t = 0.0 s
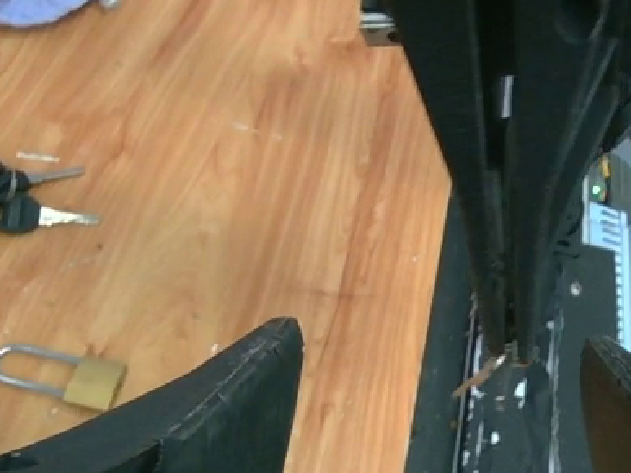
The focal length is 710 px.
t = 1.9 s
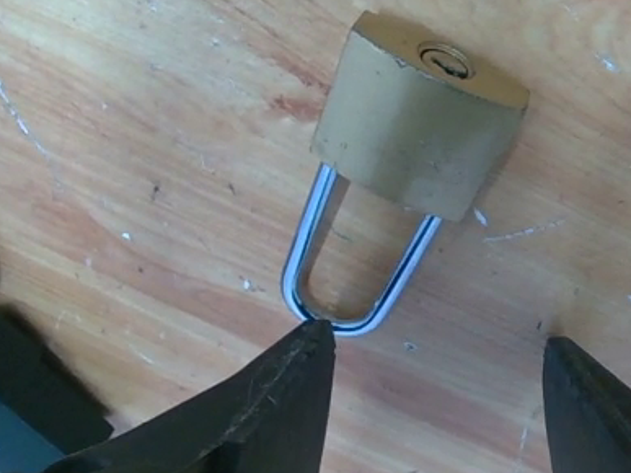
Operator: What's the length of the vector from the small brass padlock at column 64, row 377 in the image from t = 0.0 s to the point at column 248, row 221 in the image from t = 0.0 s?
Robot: 161 millimeters
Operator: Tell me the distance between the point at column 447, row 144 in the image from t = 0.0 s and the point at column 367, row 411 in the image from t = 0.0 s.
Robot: 349 millimeters
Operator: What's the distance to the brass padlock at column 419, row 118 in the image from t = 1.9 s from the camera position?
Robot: 110 millimeters
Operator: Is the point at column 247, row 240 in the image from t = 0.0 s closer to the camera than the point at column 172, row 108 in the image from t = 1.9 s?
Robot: No
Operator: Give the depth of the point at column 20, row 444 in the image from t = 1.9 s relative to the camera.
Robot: 195 millimeters
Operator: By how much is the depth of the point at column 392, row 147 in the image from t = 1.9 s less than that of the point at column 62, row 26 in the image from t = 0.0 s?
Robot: 485 millimeters
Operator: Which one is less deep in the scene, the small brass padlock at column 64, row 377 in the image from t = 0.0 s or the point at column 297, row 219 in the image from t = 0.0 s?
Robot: The small brass padlock at column 64, row 377 in the image from t = 0.0 s
